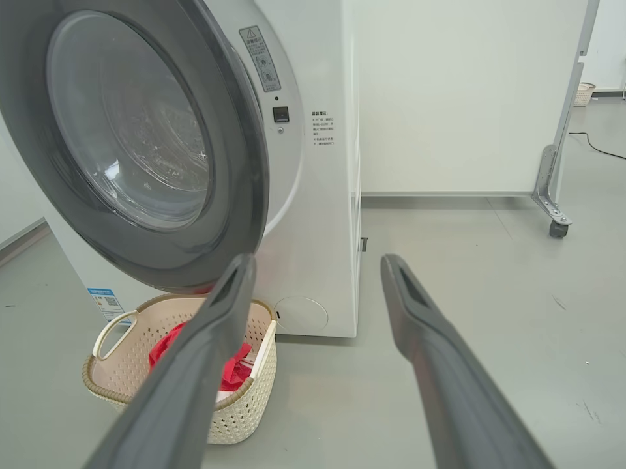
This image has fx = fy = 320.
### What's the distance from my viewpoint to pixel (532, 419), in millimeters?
~476 mm

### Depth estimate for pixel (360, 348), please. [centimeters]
~61.0 cm

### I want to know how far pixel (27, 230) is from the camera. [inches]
~41.0 in

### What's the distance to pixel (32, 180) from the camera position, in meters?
~0.504 m

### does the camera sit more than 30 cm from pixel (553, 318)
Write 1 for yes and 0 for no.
1

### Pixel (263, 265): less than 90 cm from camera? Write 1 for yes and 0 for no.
1

